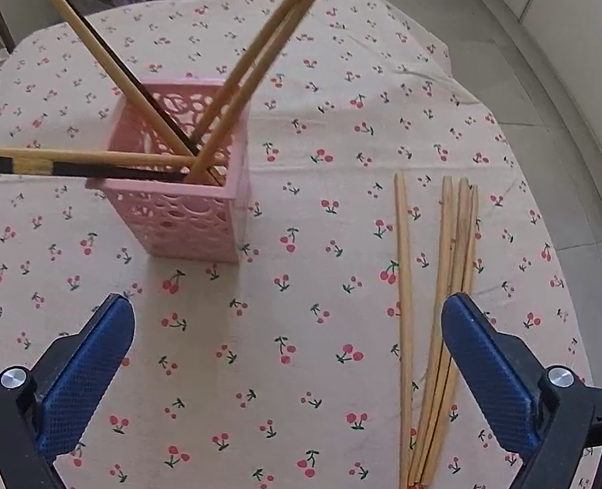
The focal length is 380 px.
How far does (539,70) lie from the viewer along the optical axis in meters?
0.77

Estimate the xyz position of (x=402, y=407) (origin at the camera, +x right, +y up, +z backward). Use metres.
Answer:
(0.066, -0.108, -0.228)

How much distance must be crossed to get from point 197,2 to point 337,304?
0.37 m

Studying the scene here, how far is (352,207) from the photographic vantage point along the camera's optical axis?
0.29 meters

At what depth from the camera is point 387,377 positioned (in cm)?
23.7

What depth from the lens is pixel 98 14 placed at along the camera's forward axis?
14.07 inches

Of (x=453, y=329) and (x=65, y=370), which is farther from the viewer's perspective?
(x=453, y=329)

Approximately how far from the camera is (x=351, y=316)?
0.25 meters

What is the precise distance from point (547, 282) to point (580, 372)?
8.6 centimetres

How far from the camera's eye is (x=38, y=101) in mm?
299

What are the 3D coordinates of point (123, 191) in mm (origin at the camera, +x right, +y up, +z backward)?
(-85, 24, -169)

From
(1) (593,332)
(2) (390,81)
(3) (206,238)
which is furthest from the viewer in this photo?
(1) (593,332)

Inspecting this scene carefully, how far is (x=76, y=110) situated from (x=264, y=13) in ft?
0.76

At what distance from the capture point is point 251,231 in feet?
0.89

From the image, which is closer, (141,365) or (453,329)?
(453,329)

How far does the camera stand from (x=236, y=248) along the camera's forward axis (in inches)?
9.20

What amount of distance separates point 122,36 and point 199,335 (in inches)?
12.87

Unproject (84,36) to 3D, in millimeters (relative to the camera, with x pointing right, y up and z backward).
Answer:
(-114, 105, -153)

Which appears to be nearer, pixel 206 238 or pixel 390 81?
pixel 206 238

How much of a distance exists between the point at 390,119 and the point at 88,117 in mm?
274

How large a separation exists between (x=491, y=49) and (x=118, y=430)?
1.07 m

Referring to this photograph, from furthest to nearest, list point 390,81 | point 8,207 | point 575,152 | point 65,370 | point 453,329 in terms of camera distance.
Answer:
point 575,152 > point 390,81 > point 8,207 > point 453,329 > point 65,370

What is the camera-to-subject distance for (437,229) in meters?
0.28
